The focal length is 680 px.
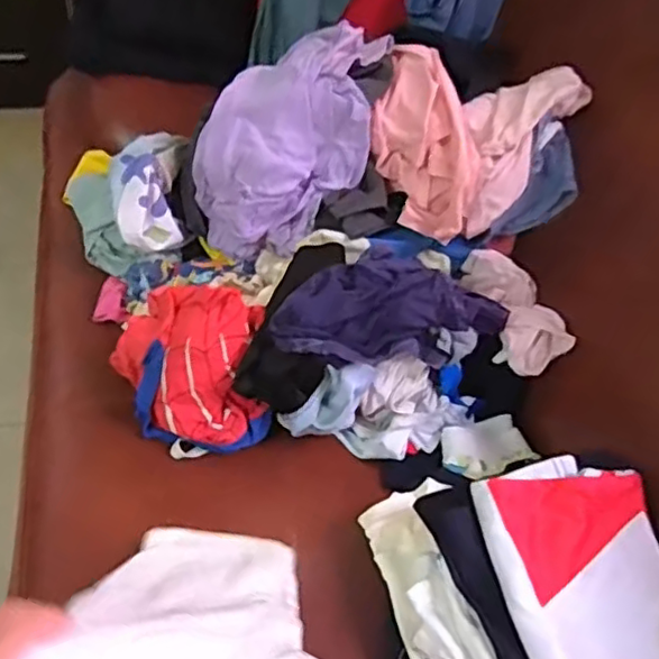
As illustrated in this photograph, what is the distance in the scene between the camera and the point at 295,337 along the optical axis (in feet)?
2.22

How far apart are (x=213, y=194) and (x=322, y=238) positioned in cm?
15.4

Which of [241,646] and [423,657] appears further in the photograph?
[423,657]

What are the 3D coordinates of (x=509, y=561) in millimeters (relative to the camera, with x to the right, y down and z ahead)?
(139, 186, 542)

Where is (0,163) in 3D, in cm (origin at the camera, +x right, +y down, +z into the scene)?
(-83.7, -41.4, 170.8)

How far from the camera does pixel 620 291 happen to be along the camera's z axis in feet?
2.42

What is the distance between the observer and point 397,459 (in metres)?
0.71

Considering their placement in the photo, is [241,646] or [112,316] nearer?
[241,646]

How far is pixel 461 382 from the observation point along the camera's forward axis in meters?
0.77

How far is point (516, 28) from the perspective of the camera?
3.152 feet

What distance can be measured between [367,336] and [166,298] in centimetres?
22.8

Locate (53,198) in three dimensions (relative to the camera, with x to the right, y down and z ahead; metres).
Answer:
(-0.422, -0.196, 1.028)

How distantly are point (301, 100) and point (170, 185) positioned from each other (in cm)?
20.2

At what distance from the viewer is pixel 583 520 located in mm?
569

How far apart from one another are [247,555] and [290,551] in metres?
0.04

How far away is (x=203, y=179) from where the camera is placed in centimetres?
84.9

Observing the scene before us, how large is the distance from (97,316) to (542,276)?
0.53 metres

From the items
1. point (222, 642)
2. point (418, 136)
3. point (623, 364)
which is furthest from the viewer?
point (418, 136)

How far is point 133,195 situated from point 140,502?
0.38m

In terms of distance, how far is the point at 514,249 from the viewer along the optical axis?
84.9 centimetres

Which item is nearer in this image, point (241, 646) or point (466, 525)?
point (241, 646)

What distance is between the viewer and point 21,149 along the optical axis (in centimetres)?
175.9

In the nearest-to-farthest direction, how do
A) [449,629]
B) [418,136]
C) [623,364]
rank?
[449,629]
[623,364]
[418,136]
